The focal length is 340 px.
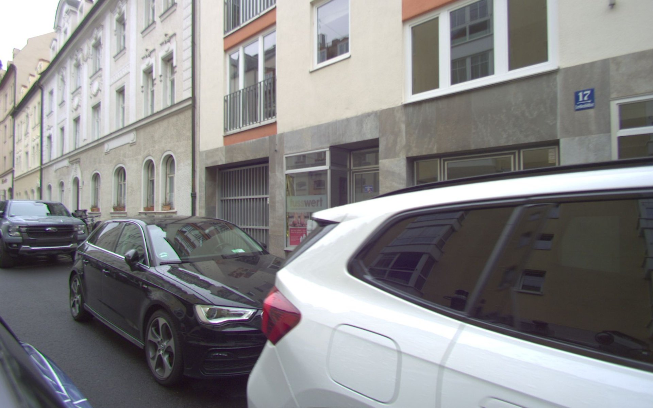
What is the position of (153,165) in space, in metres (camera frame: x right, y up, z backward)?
(-6.23, 1.35, -12.59)

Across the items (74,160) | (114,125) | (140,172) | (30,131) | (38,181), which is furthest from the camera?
(30,131)

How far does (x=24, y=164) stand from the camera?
101 feet

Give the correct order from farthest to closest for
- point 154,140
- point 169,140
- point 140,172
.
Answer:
1. point 140,172
2. point 154,140
3. point 169,140

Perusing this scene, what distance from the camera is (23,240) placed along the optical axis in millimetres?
8742

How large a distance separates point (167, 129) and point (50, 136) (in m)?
18.6

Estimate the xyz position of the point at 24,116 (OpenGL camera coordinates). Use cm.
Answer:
(-2735, 774, -3132)

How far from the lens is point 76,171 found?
1944 centimetres

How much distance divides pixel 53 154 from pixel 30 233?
18.6m

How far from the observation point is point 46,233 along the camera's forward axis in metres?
9.22

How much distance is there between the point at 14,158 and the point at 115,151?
97.1 ft

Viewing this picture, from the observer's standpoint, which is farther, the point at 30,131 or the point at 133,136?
the point at 30,131

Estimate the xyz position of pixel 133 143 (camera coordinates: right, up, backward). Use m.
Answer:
(-7.70, 2.35, -13.87)

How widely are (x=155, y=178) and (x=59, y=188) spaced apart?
48.9ft

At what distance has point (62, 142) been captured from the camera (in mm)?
22306

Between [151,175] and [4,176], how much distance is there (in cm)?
3914

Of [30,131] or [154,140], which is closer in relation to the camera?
[154,140]

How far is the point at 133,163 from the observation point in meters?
13.8

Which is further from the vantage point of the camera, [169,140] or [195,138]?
[169,140]

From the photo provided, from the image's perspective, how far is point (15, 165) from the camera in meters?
34.5

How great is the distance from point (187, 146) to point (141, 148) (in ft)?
11.8

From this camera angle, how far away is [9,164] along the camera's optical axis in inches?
1477

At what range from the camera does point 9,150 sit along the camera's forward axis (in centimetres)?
3704
